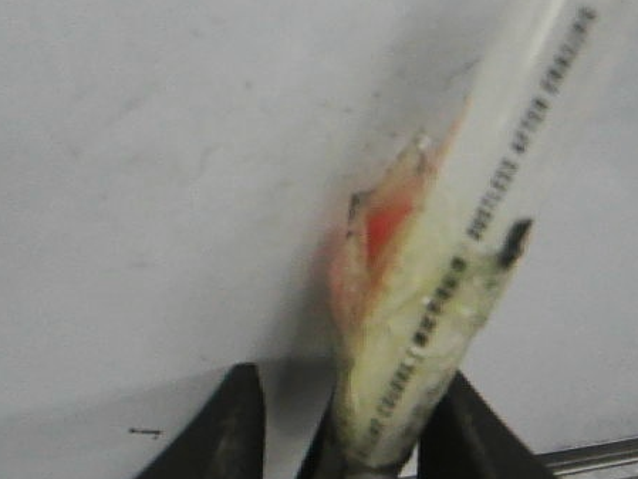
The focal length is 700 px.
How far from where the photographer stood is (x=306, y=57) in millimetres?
91

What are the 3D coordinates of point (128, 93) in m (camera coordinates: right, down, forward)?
(-0.023, -0.018, 0.087)

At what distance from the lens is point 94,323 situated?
10.6cm

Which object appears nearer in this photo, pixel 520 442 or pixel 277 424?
pixel 520 442

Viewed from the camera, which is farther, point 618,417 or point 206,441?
point 618,417

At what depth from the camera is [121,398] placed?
0.117m

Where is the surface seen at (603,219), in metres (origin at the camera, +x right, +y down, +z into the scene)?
(0.052, -0.004, 0.126)

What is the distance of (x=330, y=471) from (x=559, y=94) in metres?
0.065

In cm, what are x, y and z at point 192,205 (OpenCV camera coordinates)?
(-1.8, -0.5, 9.9)

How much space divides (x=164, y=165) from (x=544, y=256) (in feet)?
0.234

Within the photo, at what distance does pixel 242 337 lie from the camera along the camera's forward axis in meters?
0.117

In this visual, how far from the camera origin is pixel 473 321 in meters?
0.089

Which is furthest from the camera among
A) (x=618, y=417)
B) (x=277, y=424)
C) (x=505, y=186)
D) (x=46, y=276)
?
(x=618, y=417)

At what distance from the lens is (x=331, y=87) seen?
0.094 meters

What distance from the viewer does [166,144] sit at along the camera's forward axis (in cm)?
9.3

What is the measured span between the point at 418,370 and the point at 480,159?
3.0cm

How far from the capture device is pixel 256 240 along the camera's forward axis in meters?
0.106

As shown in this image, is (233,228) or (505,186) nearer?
(505,186)

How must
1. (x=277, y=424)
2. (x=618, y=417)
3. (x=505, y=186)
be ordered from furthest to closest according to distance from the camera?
(x=618, y=417), (x=277, y=424), (x=505, y=186)

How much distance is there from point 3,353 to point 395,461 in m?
0.059

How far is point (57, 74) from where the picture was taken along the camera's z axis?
0.275ft

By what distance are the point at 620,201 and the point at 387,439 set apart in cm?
6.2

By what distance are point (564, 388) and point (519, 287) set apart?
1.51 inches
